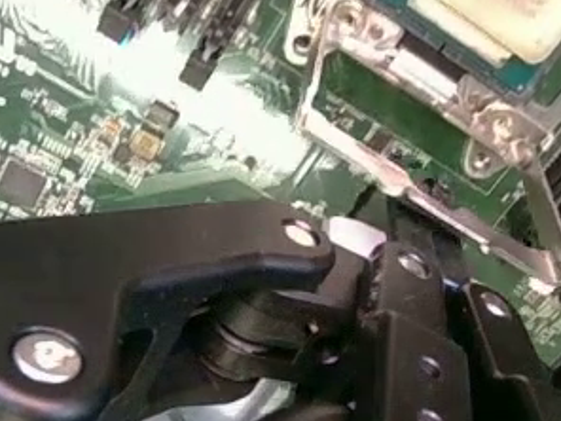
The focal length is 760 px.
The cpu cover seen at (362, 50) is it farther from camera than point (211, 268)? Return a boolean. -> true
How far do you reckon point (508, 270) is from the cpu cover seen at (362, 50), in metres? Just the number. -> 0.078
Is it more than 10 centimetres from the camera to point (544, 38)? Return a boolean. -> true
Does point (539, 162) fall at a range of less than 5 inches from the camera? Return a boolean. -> false
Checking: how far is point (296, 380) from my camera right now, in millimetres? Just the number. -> 112
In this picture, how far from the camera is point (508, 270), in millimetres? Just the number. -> 213
